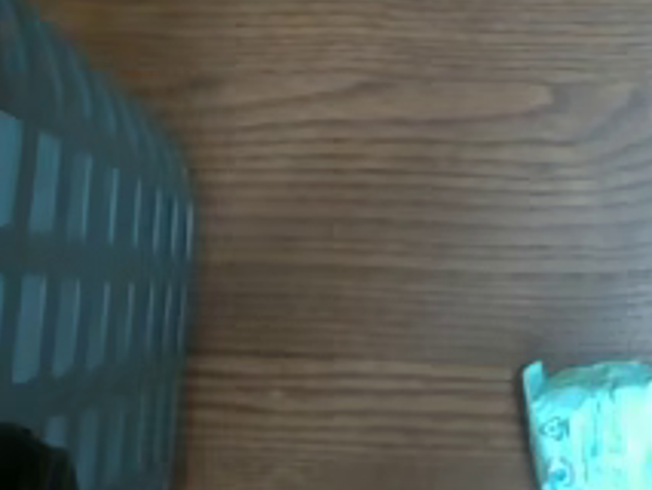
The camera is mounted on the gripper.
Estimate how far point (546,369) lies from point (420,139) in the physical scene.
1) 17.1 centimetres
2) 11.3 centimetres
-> 2) 11.3 centimetres
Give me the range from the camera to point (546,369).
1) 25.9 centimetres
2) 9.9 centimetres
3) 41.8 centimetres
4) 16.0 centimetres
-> 3) 41.8 centimetres
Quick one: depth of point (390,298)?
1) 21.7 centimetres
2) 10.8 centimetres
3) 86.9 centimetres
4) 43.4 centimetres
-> 4) 43.4 centimetres
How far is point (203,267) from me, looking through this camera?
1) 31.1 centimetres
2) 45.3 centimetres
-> 2) 45.3 centimetres
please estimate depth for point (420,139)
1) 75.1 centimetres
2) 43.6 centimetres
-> 2) 43.6 centimetres
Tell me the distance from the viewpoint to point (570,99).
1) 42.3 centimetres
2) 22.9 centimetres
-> 1) 42.3 centimetres
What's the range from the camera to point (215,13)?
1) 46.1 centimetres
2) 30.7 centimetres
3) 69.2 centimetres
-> 1) 46.1 centimetres
